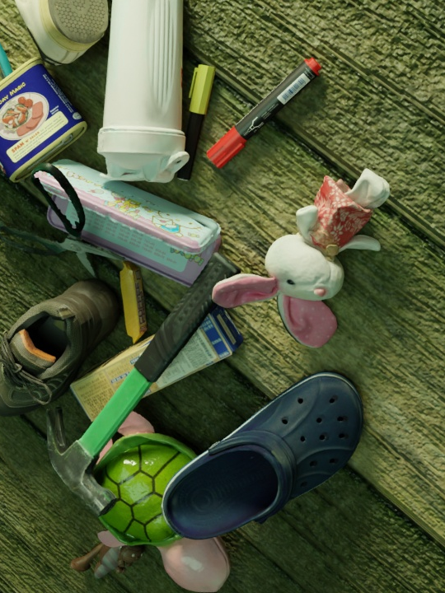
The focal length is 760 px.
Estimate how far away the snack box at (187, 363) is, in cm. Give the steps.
Edge pixels: (77, 401), (235, 323)
True size across the view ≈ 20.5 cm
Size in the image = sqrt((235 - 77)^2 + (401 - 323)^2) = 176 px
Depth = focal length * true size / size in the image = 760 * 20.5 / 176 = 88.5 cm
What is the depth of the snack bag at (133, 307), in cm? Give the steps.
Edge pixels: (126, 260), (135, 343)
True size across the view ≈ 9.9 cm
Size in the image = sqrt((135 - 126)^2 + (343 - 260)^2) = 83 px
Depth = focal length * true size / size in the image = 760 * 9.9 / 83 = 90.7 cm
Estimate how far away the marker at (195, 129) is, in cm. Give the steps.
Edge pixels: (206, 64), (183, 180)
True size across the view ≈ 12.9 cm
Size in the image = sqrt((206 - 183)^2 + (180 - 64)^2) = 118 px
Depth = focal length * true size / size in the image = 760 * 12.9 / 118 = 83.1 cm
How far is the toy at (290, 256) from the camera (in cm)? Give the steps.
Edge pixels: (376, 173), (289, 333)
True size across the view ≈ 18.6 cm
Size in the image = sqrt((376 - 289)^2 + (333 - 173)^2) = 182 px
Depth = focal length * true size / size in the image = 760 * 18.6 / 182 = 77.7 cm
